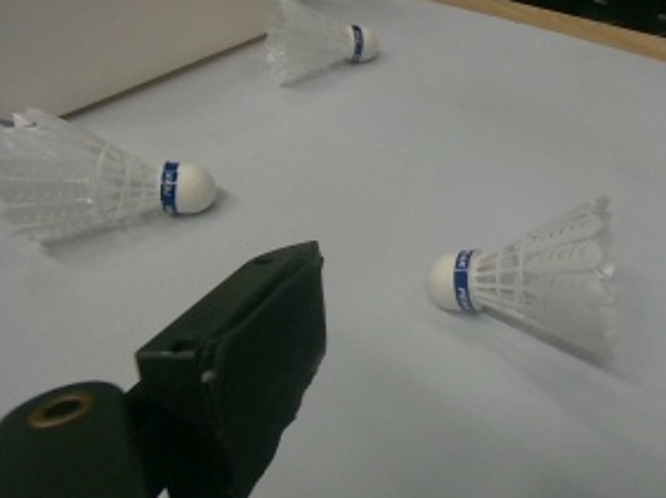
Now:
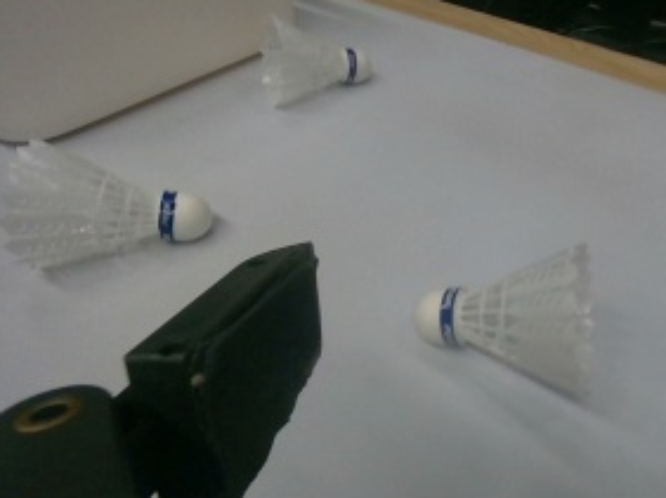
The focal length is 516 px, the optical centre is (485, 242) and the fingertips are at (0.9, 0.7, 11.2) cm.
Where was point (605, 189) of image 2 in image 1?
[622, 157]
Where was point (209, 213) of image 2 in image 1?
[212, 185]
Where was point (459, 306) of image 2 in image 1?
[473, 268]
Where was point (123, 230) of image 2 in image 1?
[125, 202]
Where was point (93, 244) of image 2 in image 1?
[93, 215]
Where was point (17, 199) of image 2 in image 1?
[13, 165]
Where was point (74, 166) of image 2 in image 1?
[71, 134]
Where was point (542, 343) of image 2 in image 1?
[563, 299]
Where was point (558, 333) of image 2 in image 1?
[581, 287]
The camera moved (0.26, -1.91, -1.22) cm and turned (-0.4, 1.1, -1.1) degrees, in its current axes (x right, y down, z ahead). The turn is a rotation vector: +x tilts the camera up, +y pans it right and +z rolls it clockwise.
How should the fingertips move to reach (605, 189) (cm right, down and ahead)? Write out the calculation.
Same point in image 1: (622, 157)
Lens distortion: small
Without the rotation = (622, 157) rotated by (0.4, -1.1, 1.1) degrees = (613, 156)
Shift in y = 156 − 189 = -33 px
Pixels from centre = 156 − 242 = -86 px
Depth = (focal length × move down − pixels from centre × move ahead) / shift = (516 × (-1.91) − (-86) × (-1.22)) / (-33) = (-985.56 − 104.92) / (-33) = -1090.48 / (-33) = 33.0 cm
Right of the camera = (x − centre x) × depth / focal length = (605 − 485) × 33.0 / 516 = 7.7 cm
Down from the camera = (y − centre y) × depth / focal length = (189 − 242) × 33.0 / 516 = -3.4 cm
From the fingertips = (right, down, depth) − fingertips = (7.7, -3.4, 33.0) − (0.9, 0.7, 11.2) = (6.8, -4.1, 21.8) cm
Between the fingers? no
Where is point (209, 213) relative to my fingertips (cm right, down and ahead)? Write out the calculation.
Same point in image 1: (212, 185)
Lens distortion: small
Without the rotation = (212, 185) rotated by (0.4, -1.1, 1.1) degrees = (200, 175)
Shift in y = 175 − 213 = -38 px
Pixels from centre = 175 − 242 = -67 px
Depth = (focal length × move down − pixels from centre × move ahead) / shift = (516 × (-1.91) − (-67) × (-1.22)) / (-38) = (-985.56 − 81.74) / (-38) = -1067.3 / (-38) = 28.1 cm
Right of the camera = (x − centre x) × depth / focal length = (209 − 485) × 28.1 / 516 = -15.0 cm
Down from the camera = (y − centre y) × depth / focal length = (213 − 242) × 28.1 / 516 = -1.6 cm
From the fingertips = (right, down, depth) − fingertips = (-15.0, -1.6, 28.1) − (0.9, 0.7, 11.2) = (-15.9, -2.3, 16.9) cm
Between the fingers? no
